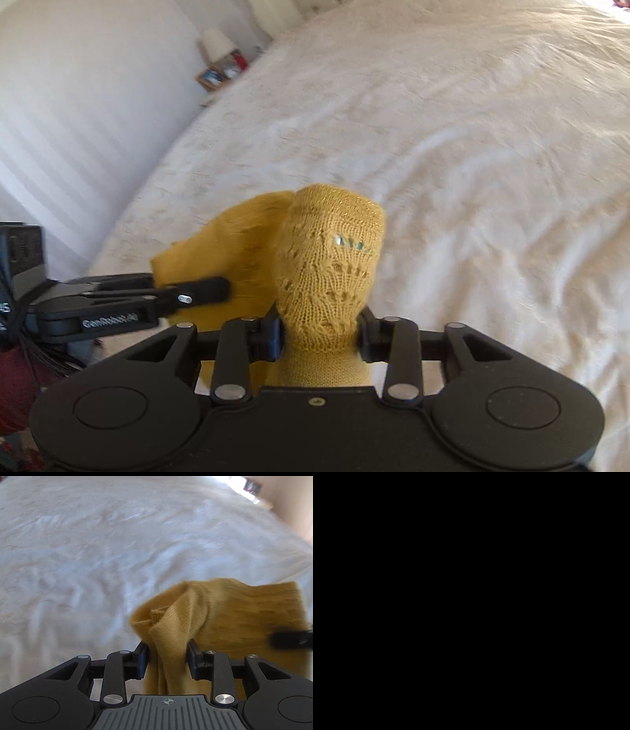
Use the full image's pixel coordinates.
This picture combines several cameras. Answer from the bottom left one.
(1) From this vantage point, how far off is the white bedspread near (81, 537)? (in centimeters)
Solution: Around 42.4 centimeters.
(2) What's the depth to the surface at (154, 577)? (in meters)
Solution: It's about 0.382 meters away.
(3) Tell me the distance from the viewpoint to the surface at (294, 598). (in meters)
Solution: About 0.163 meters.
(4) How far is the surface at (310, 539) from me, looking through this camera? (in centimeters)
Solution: Roughly 127.8 centimeters.
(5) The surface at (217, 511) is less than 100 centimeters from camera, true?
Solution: Yep.
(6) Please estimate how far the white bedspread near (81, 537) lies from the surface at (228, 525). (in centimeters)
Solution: The distance is about 53.2 centimeters.
